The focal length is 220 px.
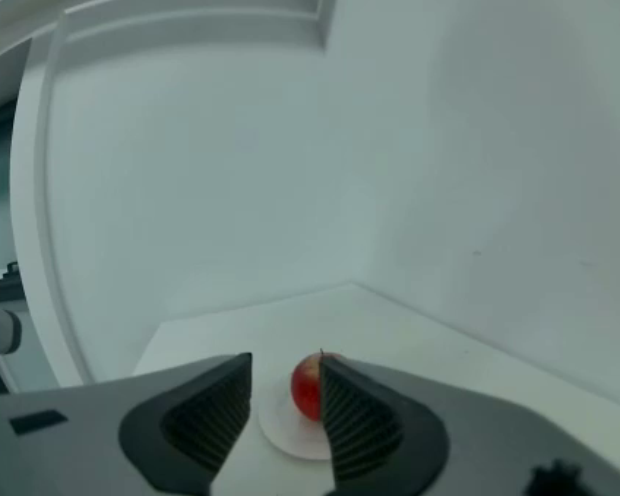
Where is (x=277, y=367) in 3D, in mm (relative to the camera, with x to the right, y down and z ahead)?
(-52, 202, 343)

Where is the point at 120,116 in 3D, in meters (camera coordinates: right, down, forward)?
(-0.509, -0.365, 0.420)

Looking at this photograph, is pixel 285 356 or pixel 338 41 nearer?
pixel 285 356

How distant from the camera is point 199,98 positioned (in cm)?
49.9

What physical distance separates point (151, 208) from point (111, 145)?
21.7cm

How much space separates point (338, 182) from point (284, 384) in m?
0.578

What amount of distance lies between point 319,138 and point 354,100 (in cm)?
15.4

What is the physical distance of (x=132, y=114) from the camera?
17.04 inches

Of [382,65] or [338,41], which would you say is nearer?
[382,65]

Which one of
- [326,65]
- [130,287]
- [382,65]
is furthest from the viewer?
[326,65]

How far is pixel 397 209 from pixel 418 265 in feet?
0.449

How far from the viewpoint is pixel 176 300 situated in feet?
1.775

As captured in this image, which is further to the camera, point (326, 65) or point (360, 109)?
point (326, 65)

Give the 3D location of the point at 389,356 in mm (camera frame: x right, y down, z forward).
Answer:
(139, 184, 351)

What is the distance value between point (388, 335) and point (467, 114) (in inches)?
16.52

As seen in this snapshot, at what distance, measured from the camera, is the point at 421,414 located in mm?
56

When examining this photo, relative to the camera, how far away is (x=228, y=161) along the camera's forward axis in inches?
21.83

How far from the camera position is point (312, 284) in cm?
69.1

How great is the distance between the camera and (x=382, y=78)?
1.449ft

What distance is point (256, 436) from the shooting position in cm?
21.4

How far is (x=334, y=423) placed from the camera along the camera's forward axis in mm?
94

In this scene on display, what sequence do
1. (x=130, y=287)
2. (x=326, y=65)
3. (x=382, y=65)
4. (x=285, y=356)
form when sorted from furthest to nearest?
(x=326, y=65) > (x=130, y=287) > (x=382, y=65) > (x=285, y=356)

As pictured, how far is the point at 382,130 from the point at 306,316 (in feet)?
1.592
